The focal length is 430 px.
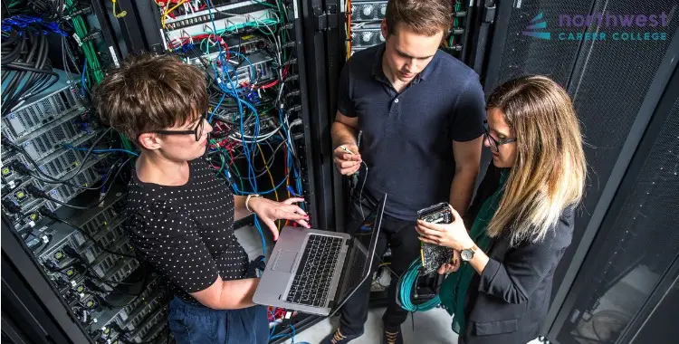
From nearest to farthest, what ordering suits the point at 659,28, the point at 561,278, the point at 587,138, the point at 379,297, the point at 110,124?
the point at 110,124, the point at 659,28, the point at 587,138, the point at 561,278, the point at 379,297

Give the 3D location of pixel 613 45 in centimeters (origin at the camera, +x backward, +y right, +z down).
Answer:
(-144, 93, -43)

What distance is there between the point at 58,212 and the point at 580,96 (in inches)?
77.3

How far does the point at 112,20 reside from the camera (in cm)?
131

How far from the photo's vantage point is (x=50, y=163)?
138 centimetres

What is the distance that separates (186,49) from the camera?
166cm

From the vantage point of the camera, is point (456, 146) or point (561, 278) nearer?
point (456, 146)

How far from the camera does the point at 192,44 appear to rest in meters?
1.64

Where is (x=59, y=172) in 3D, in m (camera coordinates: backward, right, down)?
(-1.42, -0.94, 0.00)

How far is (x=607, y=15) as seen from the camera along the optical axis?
1419 mm

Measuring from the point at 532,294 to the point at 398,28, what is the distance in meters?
0.95

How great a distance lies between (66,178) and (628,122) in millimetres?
1949

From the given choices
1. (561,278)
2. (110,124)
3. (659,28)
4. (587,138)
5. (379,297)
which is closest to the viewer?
(110,124)

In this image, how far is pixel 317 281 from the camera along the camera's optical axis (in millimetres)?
1503

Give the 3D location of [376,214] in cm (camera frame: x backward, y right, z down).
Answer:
(-162, 14, 16)

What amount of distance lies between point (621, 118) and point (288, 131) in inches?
50.1

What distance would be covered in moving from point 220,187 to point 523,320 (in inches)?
42.9

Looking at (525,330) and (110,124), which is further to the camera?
(525,330)

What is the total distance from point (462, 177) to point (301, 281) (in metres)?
0.69

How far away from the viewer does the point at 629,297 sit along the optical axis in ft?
5.69

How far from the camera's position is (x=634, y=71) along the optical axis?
1.41 m

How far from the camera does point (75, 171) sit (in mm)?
1453

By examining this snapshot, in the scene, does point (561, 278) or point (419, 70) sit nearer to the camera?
point (419, 70)
